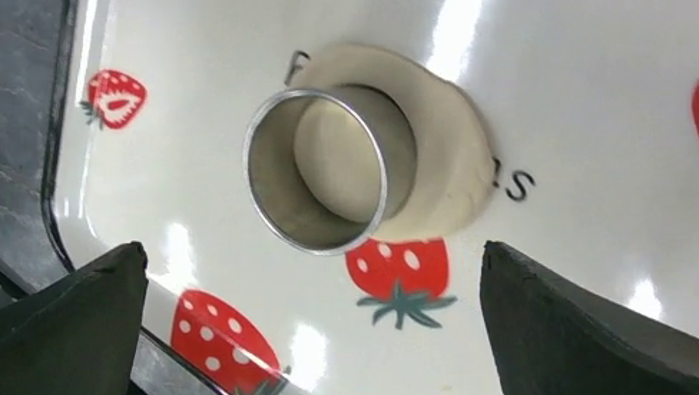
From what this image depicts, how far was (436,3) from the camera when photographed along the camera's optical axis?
0.22 meters

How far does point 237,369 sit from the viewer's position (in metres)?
0.31

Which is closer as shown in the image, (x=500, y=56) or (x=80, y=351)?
(x=80, y=351)

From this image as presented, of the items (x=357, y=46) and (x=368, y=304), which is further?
(x=368, y=304)

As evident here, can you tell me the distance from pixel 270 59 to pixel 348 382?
5.76 inches

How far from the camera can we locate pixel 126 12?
28.6 cm

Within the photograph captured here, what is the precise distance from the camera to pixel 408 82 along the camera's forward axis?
0.23 metres

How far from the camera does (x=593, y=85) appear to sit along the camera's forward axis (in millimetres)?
199

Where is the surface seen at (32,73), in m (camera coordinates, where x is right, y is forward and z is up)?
(-0.181, 0.341, 0.071)

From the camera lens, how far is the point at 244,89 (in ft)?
0.87

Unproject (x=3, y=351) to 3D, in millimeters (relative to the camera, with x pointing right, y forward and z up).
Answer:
(-47, 81, -21)

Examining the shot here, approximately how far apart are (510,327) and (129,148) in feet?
0.78

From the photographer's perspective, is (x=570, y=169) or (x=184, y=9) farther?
(x=184, y=9)

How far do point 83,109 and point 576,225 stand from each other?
0.25 metres

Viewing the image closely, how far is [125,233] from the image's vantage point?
0.33 metres

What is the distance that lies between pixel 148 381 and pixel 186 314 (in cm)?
7.1

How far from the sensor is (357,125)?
9.49 inches

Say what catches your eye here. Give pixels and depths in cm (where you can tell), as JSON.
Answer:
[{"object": "dough", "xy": [447, 165], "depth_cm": 22.3}, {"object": "ring", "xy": [323, 168]}]
